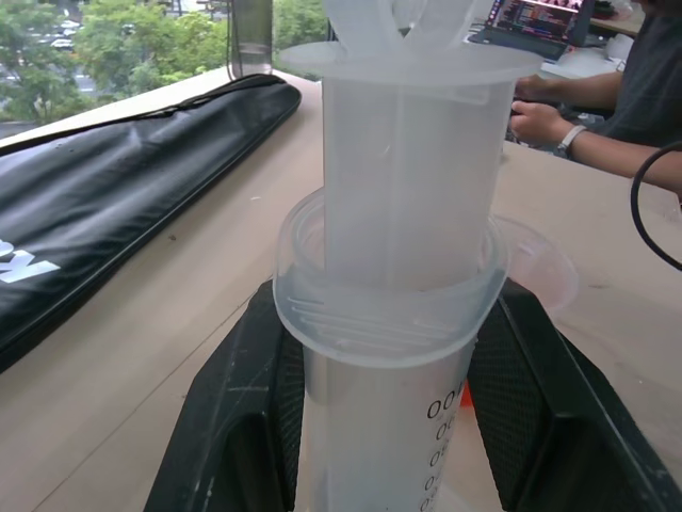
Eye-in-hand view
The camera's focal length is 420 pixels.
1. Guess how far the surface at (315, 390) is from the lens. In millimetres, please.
82 mm
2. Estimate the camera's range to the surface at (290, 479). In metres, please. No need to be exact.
0.07 m
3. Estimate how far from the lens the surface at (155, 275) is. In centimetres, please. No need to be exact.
33 cm
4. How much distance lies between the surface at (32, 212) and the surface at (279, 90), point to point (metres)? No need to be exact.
0.34 m
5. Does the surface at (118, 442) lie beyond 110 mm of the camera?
Yes
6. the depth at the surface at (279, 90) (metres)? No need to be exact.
0.56 m
